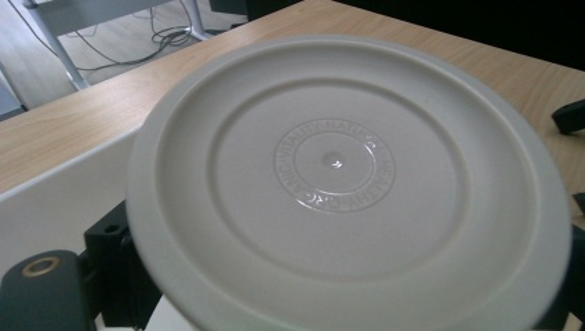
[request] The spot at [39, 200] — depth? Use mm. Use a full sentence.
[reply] As far as I can tell, the spot at [39, 200] is 125 mm from the camera.
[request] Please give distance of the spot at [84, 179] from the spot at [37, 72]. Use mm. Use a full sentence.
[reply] From the spot at [84, 179] to the spot at [37, 72] it is 2134 mm.
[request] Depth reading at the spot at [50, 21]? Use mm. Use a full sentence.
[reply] The camera depth at the spot at [50, 21] is 1330 mm.
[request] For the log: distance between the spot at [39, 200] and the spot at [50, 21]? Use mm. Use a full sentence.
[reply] Between the spot at [39, 200] and the spot at [50, 21], the distance is 1686 mm.
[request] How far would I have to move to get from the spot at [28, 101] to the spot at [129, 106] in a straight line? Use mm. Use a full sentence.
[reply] Going straight from the spot at [28, 101] to the spot at [129, 106] covers 1664 mm.
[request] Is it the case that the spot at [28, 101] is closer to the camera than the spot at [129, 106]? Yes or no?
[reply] No.
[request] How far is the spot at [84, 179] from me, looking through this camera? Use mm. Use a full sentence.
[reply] The spot at [84, 179] appears at a camera distance of 134 mm.
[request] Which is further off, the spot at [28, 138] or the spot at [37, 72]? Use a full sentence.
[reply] Between the spot at [37, 72] and the spot at [28, 138], the one that lies farther from the camera is the spot at [37, 72].
